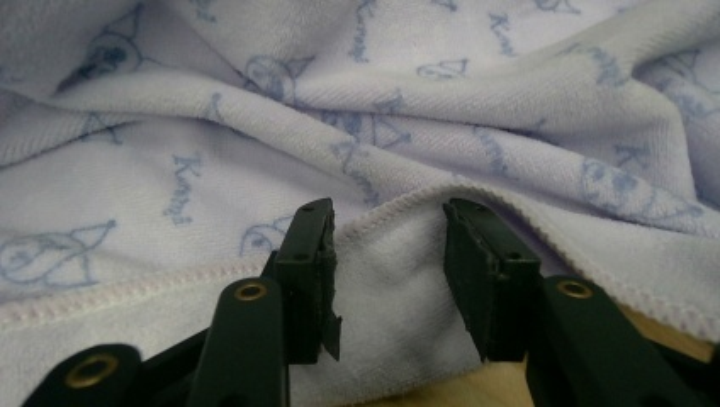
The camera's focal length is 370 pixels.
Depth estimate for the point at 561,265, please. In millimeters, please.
It's about 97 mm away.
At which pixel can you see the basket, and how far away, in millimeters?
No basket in view, so I can't say.
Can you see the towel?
yep
